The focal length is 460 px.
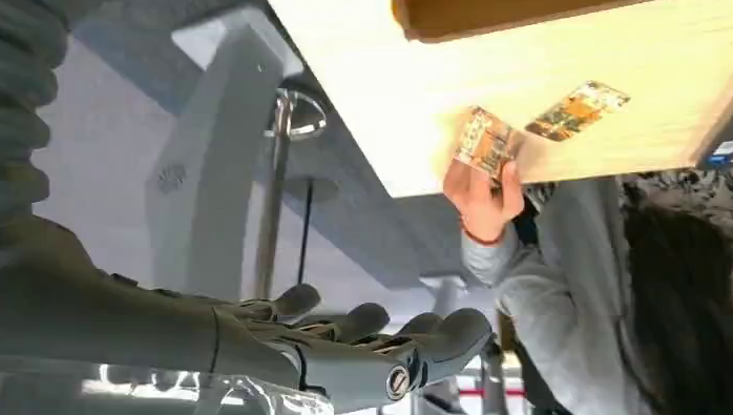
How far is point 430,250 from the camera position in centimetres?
308.1

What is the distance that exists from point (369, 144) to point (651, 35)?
10.86 inches

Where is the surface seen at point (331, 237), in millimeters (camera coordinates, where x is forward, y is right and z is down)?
(2940, -230, 198)

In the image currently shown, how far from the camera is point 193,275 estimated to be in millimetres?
1023

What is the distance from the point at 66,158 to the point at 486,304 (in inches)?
145.96

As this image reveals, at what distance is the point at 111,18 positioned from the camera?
4.348 ft

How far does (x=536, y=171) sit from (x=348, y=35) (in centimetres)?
30.3

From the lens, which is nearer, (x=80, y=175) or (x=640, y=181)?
(x=640, y=181)

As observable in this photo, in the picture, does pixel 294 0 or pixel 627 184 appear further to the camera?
pixel 627 184

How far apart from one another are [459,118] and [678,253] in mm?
416

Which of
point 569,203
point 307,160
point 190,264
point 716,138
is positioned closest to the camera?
point 716,138

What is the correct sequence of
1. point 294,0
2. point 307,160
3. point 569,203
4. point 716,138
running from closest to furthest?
point 294,0, point 716,138, point 569,203, point 307,160

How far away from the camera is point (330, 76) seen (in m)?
0.413

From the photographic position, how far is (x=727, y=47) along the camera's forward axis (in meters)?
0.370

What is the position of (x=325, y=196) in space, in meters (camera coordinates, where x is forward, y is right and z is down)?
(2.395, -0.220, -0.054)

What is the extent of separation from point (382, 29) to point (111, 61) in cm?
145.9

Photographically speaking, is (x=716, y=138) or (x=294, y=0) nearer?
(x=294, y=0)

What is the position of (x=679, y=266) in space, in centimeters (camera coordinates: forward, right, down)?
(63.2, 43.0, 8.1)

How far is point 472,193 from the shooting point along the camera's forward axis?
516 mm

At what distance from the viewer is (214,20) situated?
1284 millimetres

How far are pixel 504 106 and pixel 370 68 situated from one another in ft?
0.457

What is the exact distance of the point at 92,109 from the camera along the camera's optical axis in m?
1.741

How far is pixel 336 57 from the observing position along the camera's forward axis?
39.3cm
